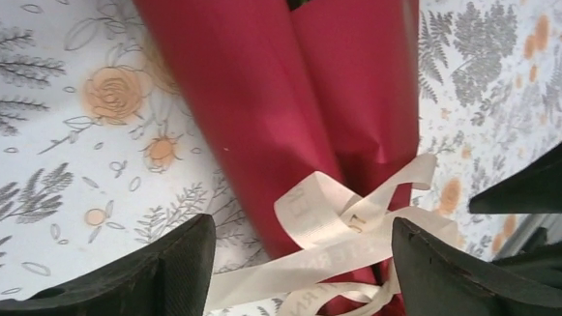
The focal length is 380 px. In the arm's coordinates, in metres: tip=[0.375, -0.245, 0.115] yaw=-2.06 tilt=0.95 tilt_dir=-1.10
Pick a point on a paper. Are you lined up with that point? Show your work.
Paper: at (244, 88)
Where the gripper would land if lowered straight down: (196, 188)
Gap right in the image ≈ 0.000 m
Gap up in the image ≈ 0.055 m
Image right, in the arm's axes = (cos(yaw), sin(yaw)) = (cos(-2.06), sin(-2.06)) = (-0.470, -0.883)
Image up, in the arm's axes = (-sin(yaw), cos(yaw)) = (0.883, -0.470)
Move = gap right × image right + gap up × image up = 0.000 × (-0.470, -0.883) + 0.055 × (0.883, -0.470) = (0.049, -0.026) m
Target = tip + move = (0.375, -0.245) + (0.049, -0.026) = (0.424, -0.271) m
Distance to move = √(0.049² + (-0.026)²) = 0.055 m
Lined up (within 0.02 m)? 0.055 ≥ 0.02, so no
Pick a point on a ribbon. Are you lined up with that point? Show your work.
Ribbon: at (317, 209)
Where the gripper would land if lowered straight down: (196, 188)
Gap right in the image ≈ 0.027 m
Gap up in the image ≈ -0.002 m
Image right, in the arm's axes = (cos(yaw), sin(yaw)) = (cos(-2.06), sin(-2.06)) = (-0.470, -0.883)
Image up, in the arm's axes = (-sin(yaw), cos(yaw)) = (0.883, -0.470)
Move = gap right × image right + gap up × image up = 0.027 × (-0.470, -0.883) + (-0.002) × (0.883, -0.470) = (-0.014, -0.023) m
Target = tip + move = (0.375, -0.245) + (-0.014, -0.023) = (0.361, -0.268) m
Distance to move = √((-0.014)² + (-0.023)²) = 0.027 m
Lined up (within 0.02 m)? 0.027 ≥ 0.02, so no
